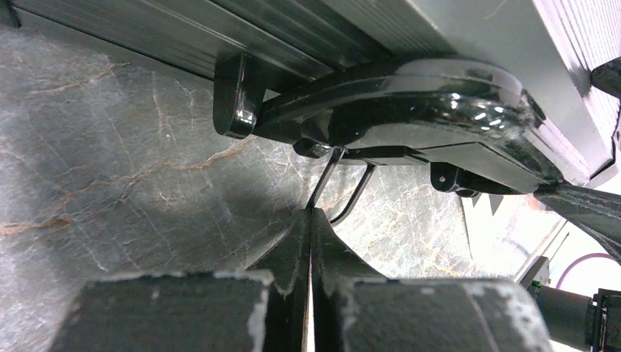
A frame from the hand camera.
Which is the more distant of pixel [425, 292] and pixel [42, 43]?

pixel [42, 43]

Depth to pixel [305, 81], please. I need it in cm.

8.1

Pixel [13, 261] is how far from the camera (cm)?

8.5

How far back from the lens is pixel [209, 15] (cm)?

6.0

